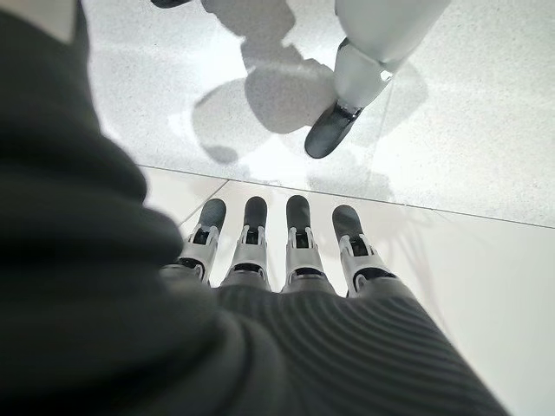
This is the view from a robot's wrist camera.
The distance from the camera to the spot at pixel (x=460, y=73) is 483 mm.
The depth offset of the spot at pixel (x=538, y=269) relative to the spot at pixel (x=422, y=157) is -219 mm.
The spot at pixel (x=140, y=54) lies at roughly 532 mm from the camera.
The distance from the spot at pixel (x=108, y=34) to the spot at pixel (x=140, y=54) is 73 mm.
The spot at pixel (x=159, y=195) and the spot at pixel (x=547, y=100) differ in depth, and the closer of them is the spot at pixel (x=159, y=195).
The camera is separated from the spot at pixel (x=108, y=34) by 525 mm.
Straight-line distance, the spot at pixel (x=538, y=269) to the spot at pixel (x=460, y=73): 376 mm.
